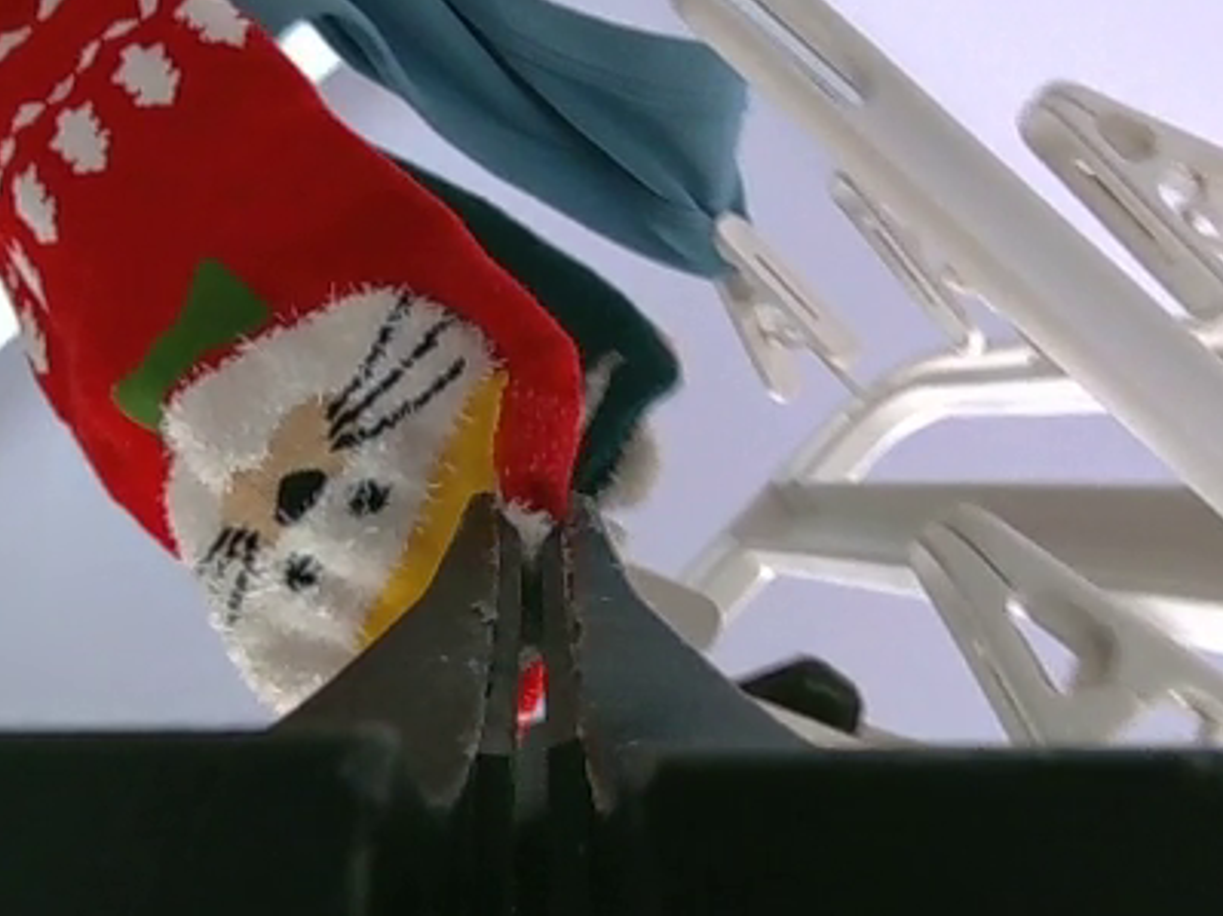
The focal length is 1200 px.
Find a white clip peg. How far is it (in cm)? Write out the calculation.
Location: (1166, 188)
Endpoints: (1144, 262), (1198, 138)
Span in pixels = sqrt((1198 - 1144)^2 + (262 - 138)^2) = 135 px
Actual span: about 2.5 cm
Distance = focal length * actual span / span in pixels = 1200 * 2.5 / 135 = 22.2 cm
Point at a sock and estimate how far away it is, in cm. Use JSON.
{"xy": [280, 353], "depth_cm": 16.2}
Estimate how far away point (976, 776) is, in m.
0.033
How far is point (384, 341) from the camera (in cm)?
15.8
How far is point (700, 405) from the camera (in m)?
0.783
